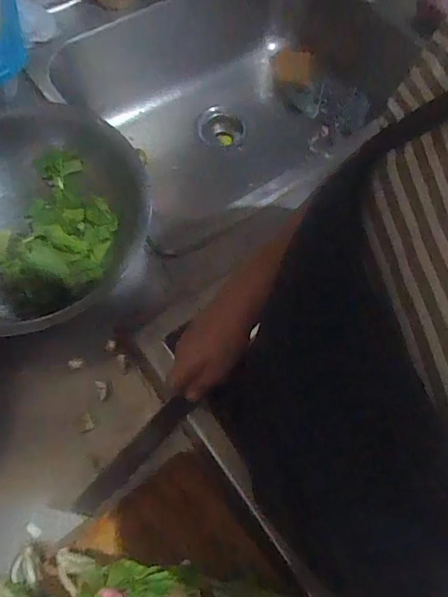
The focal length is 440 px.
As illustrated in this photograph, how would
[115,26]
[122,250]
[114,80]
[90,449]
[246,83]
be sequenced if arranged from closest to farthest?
[90,449] < [122,250] < [115,26] < [114,80] < [246,83]

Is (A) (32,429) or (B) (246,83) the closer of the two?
(A) (32,429)

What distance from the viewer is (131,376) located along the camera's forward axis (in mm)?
537

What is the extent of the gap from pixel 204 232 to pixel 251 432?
0.30 metres

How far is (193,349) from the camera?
0.44 meters

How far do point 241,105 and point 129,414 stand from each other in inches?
30.13

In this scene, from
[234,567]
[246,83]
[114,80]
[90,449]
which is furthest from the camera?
[246,83]

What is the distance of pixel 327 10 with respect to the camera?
1031 millimetres

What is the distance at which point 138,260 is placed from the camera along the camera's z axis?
1.944ft

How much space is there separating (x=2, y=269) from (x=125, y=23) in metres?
0.53

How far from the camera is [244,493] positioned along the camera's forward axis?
1.466ft

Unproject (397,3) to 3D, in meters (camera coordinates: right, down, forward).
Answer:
(0.347, -0.590, 0.882)

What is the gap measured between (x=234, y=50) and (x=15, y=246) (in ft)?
2.29

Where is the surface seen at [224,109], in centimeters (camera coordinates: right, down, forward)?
(0.0, -42.3, 99.1)

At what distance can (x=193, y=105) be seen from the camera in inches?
38.64

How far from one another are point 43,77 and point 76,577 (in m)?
0.72

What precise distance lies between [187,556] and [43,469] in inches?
7.75

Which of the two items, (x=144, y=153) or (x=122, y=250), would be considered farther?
(x=144, y=153)

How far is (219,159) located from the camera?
0.96m

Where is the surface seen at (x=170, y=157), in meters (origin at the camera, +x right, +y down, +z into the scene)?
(-0.111, -0.290, 0.913)

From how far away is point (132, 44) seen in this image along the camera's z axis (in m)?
0.85

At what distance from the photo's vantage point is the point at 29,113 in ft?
1.93

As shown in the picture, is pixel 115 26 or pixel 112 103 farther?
pixel 112 103
